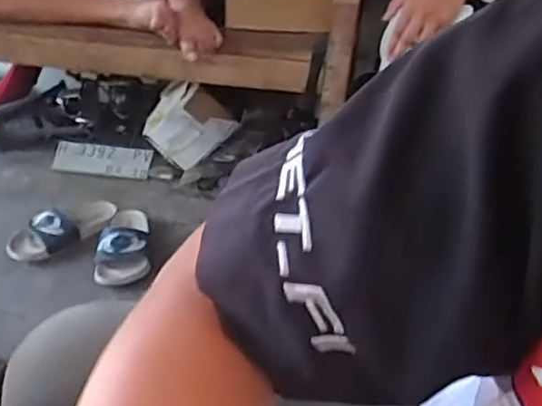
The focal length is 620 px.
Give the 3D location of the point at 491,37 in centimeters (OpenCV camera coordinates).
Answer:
(7.4, -5.5, 21.2)

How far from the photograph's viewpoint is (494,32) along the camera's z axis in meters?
0.213

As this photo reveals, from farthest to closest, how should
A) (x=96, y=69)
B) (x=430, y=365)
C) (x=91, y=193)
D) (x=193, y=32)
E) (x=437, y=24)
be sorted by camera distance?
(x=91, y=193) > (x=96, y=69) > (x=193, y=32) > (x=437, y=24) > (x=430, y=365)

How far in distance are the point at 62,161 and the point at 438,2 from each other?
3.627 feet

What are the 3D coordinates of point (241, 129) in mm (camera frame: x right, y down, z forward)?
(-79, -199, 1677)

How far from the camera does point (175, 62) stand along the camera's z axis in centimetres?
133.4

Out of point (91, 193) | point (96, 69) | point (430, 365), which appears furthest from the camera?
point (91, 193)

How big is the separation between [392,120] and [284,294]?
0.269 ft

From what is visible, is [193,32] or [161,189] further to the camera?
[161,189]

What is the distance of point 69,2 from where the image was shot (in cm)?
130.9

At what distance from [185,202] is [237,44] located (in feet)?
1.483

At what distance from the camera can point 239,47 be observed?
1295 mm

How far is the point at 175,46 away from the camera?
1.274 metres

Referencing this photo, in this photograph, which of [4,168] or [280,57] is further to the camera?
[4,168]

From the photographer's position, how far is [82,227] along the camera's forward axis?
142.7cm

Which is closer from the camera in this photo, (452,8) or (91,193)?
(452,8)

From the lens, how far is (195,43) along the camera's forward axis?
3.956 ft

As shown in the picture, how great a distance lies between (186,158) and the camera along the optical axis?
1.694 meters

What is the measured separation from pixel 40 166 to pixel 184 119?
0.454 m

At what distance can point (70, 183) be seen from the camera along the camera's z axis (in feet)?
5.369

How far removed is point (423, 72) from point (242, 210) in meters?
0.098

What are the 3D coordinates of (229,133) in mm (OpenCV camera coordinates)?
(-112, -186, 1668)

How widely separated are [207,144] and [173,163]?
11.5cm
